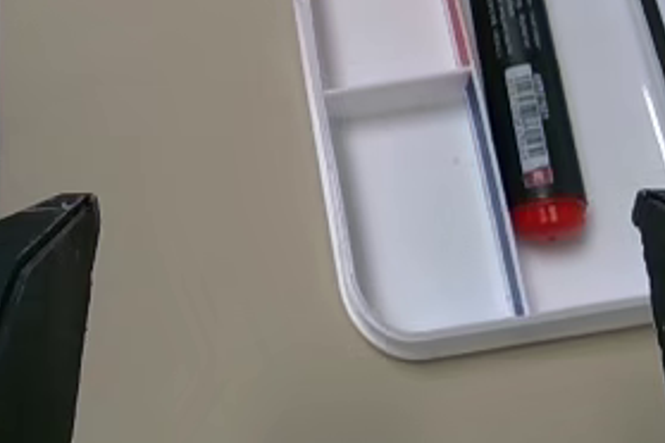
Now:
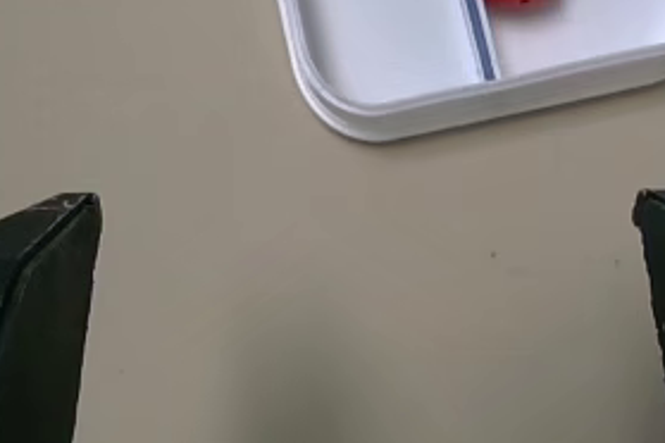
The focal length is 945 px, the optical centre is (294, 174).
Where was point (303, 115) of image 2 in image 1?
[346, 329]
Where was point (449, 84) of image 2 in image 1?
[482, 317]
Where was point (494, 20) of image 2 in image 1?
[524, 256]
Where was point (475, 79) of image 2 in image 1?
[506, 313]
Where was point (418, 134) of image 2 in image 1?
[451, 356]
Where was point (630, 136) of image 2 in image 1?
[646, 369]
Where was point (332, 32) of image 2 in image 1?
[377, 257]
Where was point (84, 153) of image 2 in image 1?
[145, 354]
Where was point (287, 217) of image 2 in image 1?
[328, 427]
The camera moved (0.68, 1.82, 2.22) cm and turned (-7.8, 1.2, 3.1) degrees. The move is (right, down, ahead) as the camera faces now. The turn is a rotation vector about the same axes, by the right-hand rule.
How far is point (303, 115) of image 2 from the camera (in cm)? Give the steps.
In image 1: (346, 329)
Lens distortion: small
Corrected for the turn = (346, 329) rotated by (7.8, -1.2, -3.1) degrees = (330, 197)
Disparity in y = 197 − 115 = 82 px
Pixels from centre = 197 − 174 = 23 px
Depth = (focal length × move down − pixels from centre × move ahead) / disparity = (945 × 1.82 − 23 × 2.22) / 82 = (1719.9 − 51.06) / 82 = 1668.84 / 82 = 20.4 cm
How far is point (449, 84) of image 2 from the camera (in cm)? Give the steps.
In image 1: (482, 317)
Lens distortion: small
Corrected for the turn = (482, 317) rotated by (7.8, -1.2, -3.1) degrees = (464, 177)
Disparity in y = 177 − 84 = 93 px
Pixels from centre = 177 − 174 = 3 px
Depth = (focal length × move down − pixels from centre × move ahead) / disparity = (945 × 1.82 − 3 × 2.22) / 93 = (1719.9 − 6.66) / 93 = 1713.24 / 93 = 18.4 cm
